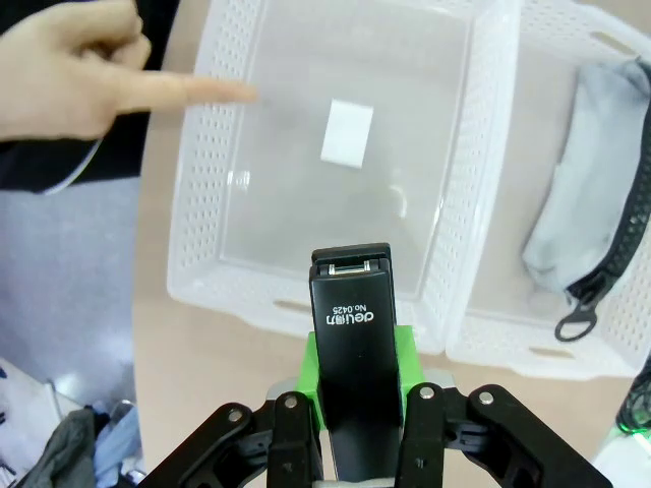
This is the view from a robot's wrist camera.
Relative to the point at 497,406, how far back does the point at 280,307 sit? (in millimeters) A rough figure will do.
Something like 183 mm.
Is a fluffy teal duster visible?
no
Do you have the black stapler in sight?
yes
